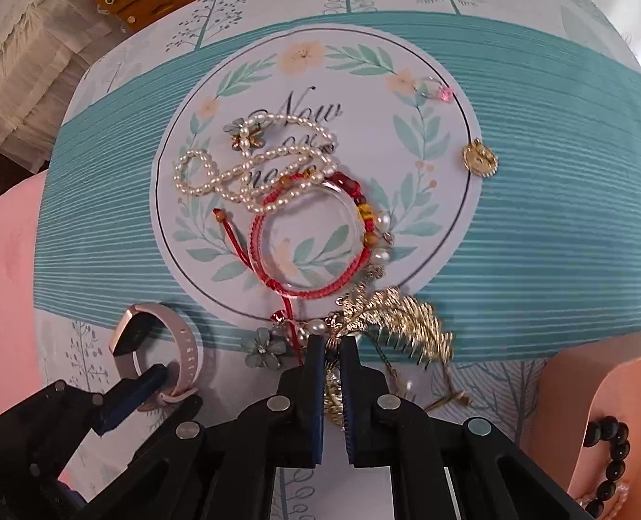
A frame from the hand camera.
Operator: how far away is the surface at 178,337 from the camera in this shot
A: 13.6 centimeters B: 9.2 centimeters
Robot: A
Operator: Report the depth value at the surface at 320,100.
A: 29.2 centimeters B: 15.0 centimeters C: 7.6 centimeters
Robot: B
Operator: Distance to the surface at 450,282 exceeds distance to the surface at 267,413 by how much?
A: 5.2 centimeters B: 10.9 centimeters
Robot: A
